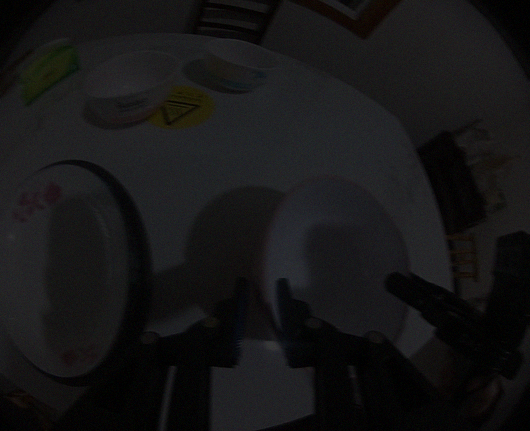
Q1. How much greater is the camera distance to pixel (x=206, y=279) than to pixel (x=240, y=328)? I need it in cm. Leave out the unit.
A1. 9.0

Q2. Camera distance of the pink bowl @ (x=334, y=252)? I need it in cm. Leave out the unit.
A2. 19.7

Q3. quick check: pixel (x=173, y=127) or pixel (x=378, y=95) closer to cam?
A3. pixel (x=173, y=127)

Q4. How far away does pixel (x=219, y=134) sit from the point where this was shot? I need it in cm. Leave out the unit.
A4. 22.3

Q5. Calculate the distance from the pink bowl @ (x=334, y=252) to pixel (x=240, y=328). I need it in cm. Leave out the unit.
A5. 14.7

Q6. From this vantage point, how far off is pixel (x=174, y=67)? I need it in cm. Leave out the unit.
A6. 16.3

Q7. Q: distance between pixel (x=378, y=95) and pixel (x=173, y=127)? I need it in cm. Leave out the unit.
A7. 150.4

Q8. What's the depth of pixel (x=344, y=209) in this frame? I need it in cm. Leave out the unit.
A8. 17.8

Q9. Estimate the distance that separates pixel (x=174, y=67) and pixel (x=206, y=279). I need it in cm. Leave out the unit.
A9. 23.7

